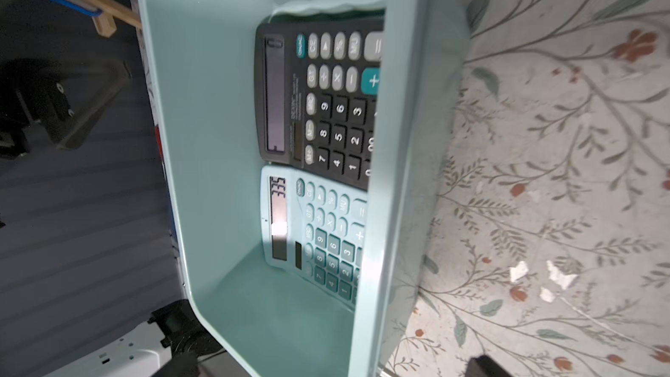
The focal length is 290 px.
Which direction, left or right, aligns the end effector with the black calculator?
left
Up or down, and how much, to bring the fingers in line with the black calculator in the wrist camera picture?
up: 70 millimeters
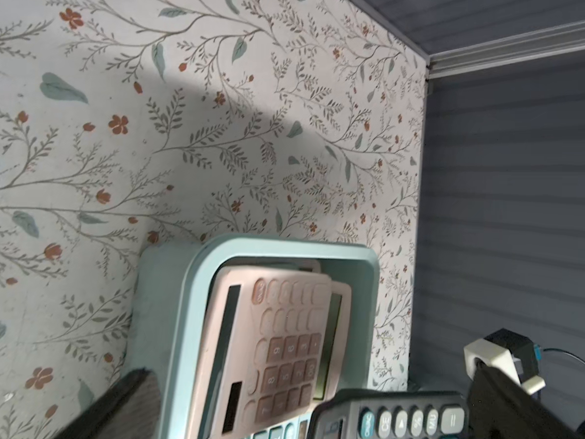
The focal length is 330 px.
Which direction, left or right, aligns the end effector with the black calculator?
right
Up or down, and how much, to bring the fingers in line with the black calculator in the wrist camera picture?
down: 150 millimeters
